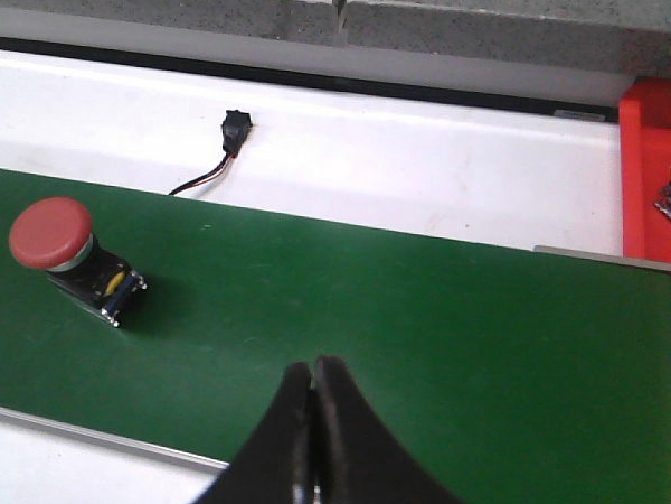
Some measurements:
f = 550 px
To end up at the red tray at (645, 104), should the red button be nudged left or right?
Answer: right
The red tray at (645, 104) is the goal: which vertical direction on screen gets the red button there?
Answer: up
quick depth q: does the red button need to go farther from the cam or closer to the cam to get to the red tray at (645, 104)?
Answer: farther
